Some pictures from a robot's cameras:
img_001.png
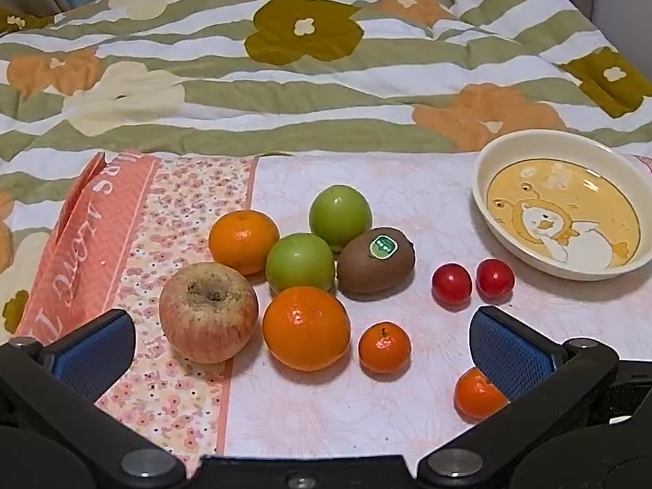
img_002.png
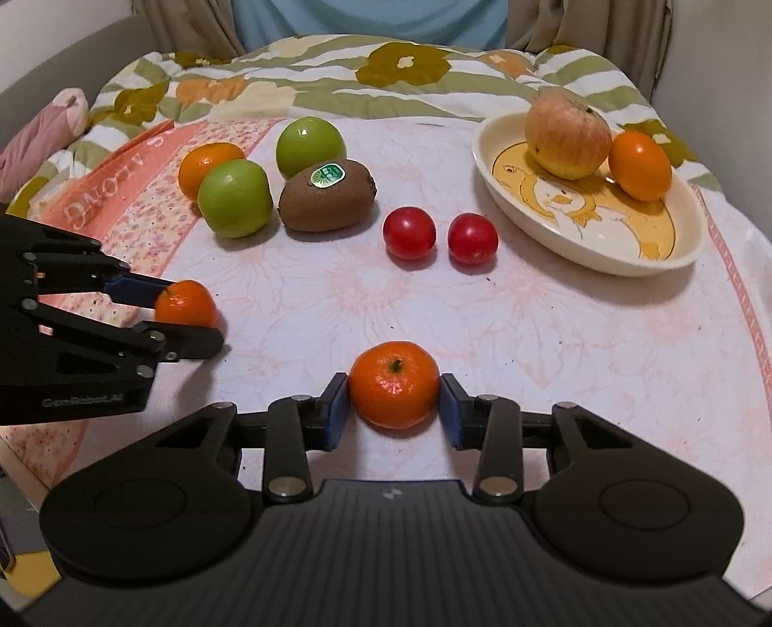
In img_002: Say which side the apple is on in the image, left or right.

left

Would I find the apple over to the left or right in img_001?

left

